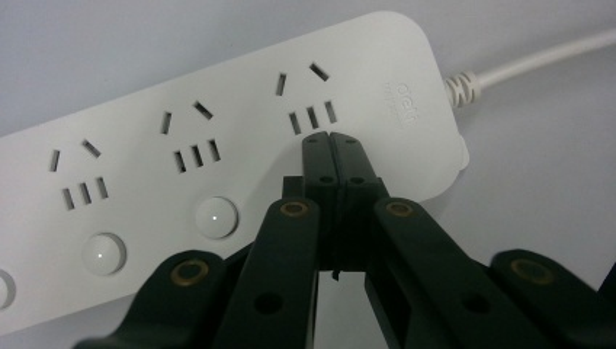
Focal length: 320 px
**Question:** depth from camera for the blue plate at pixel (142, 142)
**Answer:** blue plate not visible

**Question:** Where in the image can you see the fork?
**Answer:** not found

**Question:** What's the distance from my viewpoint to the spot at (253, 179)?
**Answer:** 4.3 inches

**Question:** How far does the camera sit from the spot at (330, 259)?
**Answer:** 3.3 inches

